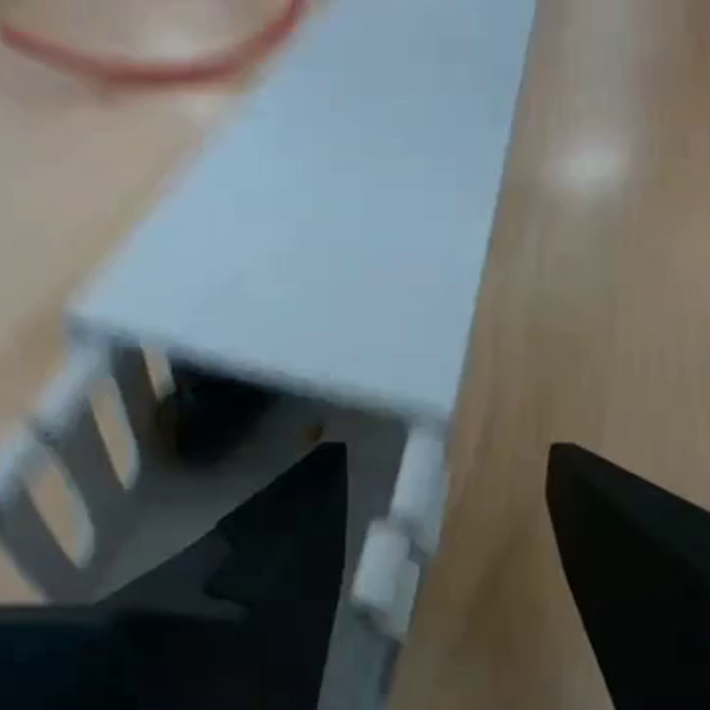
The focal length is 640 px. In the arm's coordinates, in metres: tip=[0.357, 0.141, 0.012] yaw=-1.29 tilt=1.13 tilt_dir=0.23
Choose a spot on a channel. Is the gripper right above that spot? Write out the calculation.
Channel: at (324, 237)
Going straight down, the gripper lands at: (441, 522)
Offset right in the picture ≈ -0.025 m
Offset up in the picture ≈ 0.015 m
Picture right, in the arm's axes = (cos(yaw), sin(yaw)) = (cos(-1.29), sin(-1.29)) = (0.277, -0.961)
Picture up, in the arm's axes = (-sin(yaw), cos(yaw)) = (0.961, 0.277)
Move = offset right * picture right + offset up * picture up = -0.025 * (0.277, -0.961) + 0.015 * (0.961, 0.277) = (0.007, 0.028) m
Target = tip + move = (0.357, 0.141) + (0.007, 0.028) = (0.364, 0.169) m
Distance to move = sqrt(0.007^2 + 0.028^2) = 0.029 m
Lined up (within 0.02 m)? 0.029 >= 0.02, so no
